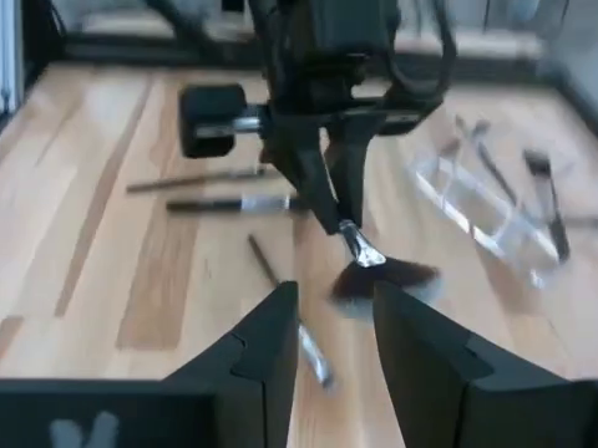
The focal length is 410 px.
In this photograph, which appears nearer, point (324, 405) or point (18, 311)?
point (324, 405)

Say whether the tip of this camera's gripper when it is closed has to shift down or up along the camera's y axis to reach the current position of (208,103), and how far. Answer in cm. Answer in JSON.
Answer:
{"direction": "up", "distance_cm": 9.1}

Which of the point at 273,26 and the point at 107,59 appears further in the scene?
the point at 107,59

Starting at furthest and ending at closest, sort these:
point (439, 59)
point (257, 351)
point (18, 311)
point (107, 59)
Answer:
point (439, 59), point (107, 59), point (18, 311), point (257, 351)

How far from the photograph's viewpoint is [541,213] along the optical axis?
1.384 ft

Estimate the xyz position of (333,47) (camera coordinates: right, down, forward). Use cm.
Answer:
(1.8, -9.5, 21.9)

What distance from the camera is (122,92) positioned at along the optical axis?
506 millimetres

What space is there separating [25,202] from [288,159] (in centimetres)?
27.3

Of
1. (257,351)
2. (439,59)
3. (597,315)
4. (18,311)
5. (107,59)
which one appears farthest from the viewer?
(439,59)

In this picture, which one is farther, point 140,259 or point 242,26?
point 242,26

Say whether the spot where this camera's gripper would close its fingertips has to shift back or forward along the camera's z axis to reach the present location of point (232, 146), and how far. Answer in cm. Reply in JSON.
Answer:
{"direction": "forward", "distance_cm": 17.2}

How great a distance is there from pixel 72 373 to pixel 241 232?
0.563 feet

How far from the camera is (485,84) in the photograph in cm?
58.8

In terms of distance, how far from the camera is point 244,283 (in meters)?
0.338

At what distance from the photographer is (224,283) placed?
1.104 feet

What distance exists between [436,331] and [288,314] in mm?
29

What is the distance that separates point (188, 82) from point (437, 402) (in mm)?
540

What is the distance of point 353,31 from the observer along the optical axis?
217 millimetres

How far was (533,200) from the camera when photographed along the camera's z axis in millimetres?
434

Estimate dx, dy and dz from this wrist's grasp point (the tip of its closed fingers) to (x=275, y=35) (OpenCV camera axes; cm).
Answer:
(-2.5, -14.0, 14.9)

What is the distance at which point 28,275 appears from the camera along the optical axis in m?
0.326

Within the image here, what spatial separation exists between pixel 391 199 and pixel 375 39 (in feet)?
0.716

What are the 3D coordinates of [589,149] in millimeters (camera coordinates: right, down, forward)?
(364, -93, 503)

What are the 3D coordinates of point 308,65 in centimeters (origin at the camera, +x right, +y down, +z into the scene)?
(0.6, -9.7, 24.6)

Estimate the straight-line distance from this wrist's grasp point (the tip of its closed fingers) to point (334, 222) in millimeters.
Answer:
148

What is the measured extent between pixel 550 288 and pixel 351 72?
0.267 metres

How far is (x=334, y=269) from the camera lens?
355mm
